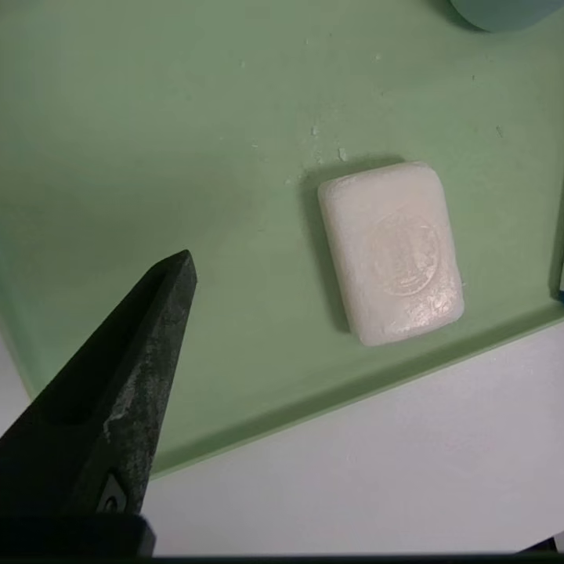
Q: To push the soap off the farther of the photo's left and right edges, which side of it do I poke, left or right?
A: right
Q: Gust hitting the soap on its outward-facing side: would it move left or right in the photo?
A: left
